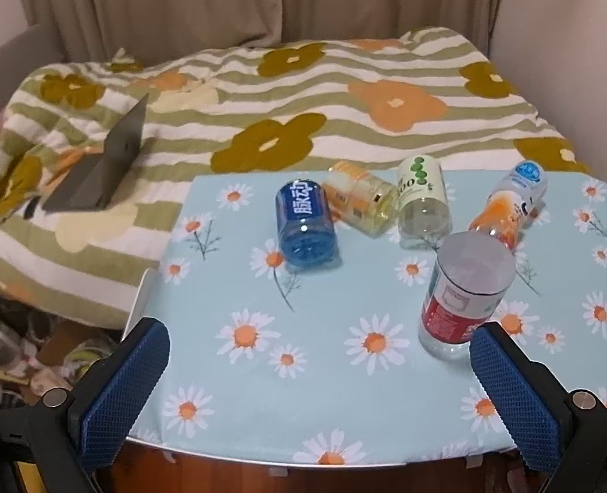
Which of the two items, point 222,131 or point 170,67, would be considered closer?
point 222,131

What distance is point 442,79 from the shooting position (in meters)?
1.058

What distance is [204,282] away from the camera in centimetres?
41.6

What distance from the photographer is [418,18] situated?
1392 mm

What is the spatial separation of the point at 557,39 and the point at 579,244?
952mm

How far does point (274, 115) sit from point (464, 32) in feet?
3.630

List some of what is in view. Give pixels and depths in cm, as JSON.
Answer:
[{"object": "daisy-print table", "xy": [382, 387], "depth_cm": 31.9}, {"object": "red label", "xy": [464, 303], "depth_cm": 25.2}, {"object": "laptop", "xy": [103, 166], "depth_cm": 72.2}]

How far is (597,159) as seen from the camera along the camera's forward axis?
30.97 inches

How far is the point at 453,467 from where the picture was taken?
0.835m

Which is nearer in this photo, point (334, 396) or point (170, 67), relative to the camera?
point (334, 396)

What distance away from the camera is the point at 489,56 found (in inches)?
52.66

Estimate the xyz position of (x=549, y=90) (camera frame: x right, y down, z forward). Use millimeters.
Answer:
(877, -545, 971)

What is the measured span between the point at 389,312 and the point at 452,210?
18.1 cm

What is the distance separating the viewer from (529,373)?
77mm

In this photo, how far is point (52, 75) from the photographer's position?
97.6 cm

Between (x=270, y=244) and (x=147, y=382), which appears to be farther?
(x=270, y=244)

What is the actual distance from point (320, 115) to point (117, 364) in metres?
0.906

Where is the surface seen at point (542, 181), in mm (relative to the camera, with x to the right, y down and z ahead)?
(323, -84, 403)
